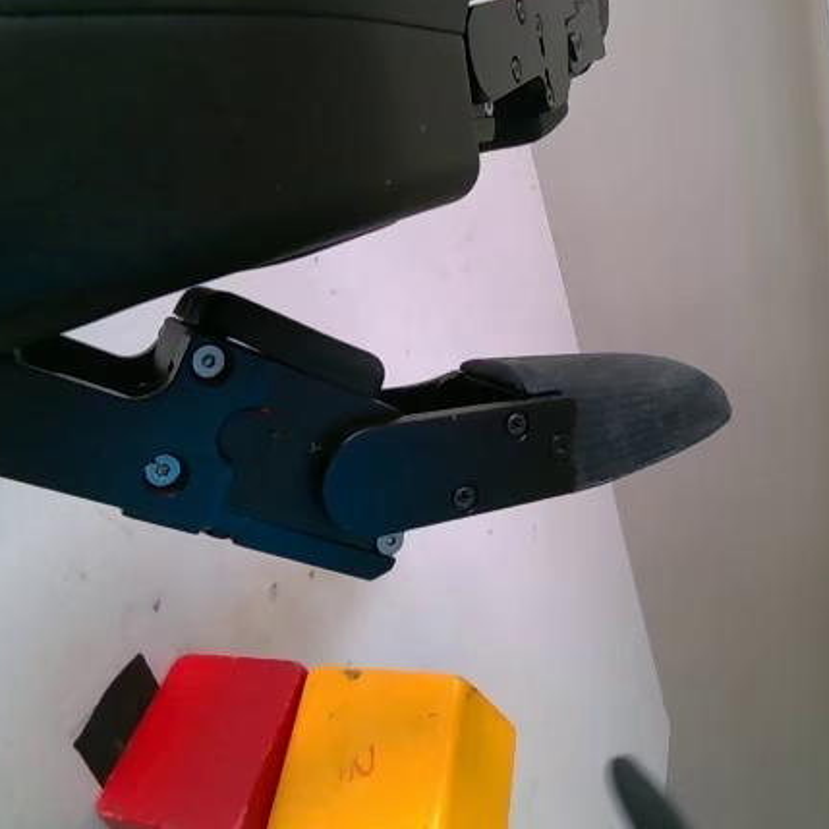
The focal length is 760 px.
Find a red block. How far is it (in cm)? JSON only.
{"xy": [198, 766], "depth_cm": 18.9}
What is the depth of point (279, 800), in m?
0.18
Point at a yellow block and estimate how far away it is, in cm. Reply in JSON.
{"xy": [397, 750], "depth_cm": 17.5}
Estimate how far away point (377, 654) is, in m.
0.32
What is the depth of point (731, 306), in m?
0.58
